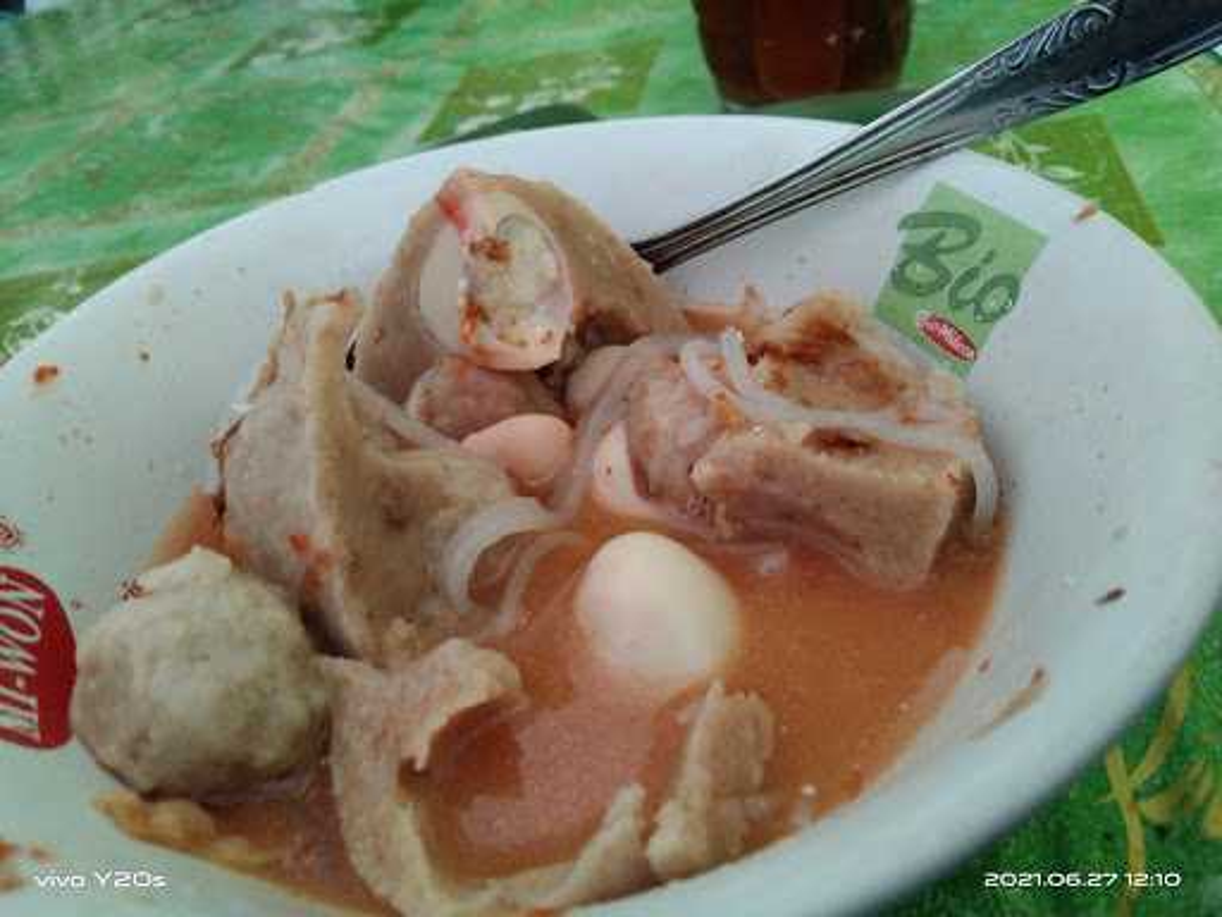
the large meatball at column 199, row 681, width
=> 0.034 m
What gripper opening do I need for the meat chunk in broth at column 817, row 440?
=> 0.038 m
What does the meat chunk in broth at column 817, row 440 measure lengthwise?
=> 0.058 m
